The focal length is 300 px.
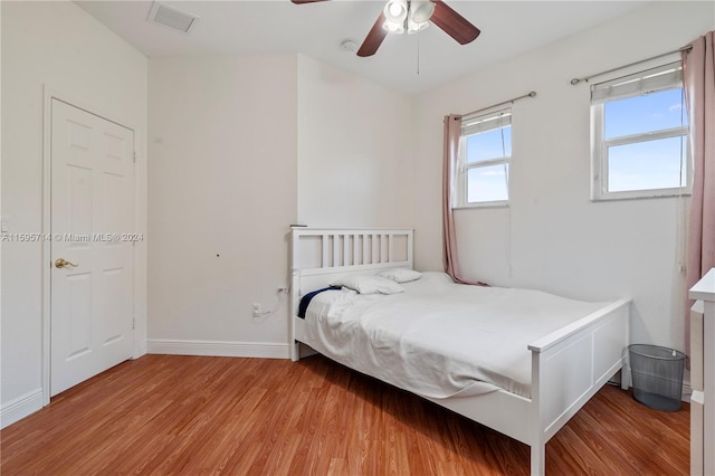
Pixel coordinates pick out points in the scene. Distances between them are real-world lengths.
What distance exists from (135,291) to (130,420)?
1320 millimetres

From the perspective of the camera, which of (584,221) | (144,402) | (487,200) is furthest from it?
(487,200)

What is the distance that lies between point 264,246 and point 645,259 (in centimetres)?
305

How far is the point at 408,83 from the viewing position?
347 cm

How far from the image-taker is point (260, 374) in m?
2.47

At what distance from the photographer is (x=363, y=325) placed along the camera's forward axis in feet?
6.82

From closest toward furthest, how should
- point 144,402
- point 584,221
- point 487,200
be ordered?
point 144,402 → point 584,221 → point 487,200

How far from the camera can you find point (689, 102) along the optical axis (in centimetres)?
201

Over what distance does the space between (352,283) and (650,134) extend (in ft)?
8.40

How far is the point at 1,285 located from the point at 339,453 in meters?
2.20

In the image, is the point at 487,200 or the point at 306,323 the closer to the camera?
the point at 306,323

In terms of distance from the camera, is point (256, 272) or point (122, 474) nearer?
point (122, 474)

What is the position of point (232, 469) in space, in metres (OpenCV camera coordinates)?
(-0.59, 1.11, 1.44)

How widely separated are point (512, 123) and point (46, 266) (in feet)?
12.9

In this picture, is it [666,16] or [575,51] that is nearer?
[666,16]

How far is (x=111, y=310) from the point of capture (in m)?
2.56

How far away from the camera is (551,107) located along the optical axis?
2.67 metres

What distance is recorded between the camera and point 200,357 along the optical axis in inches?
111

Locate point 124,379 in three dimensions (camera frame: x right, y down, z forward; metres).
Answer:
(-1.81, 1.10, 2.36)

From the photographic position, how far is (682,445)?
1620mm

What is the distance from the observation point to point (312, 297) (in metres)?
2.65

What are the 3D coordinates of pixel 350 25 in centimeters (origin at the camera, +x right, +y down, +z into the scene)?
(-6, -172, 245)

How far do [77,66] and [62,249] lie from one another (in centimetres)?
137
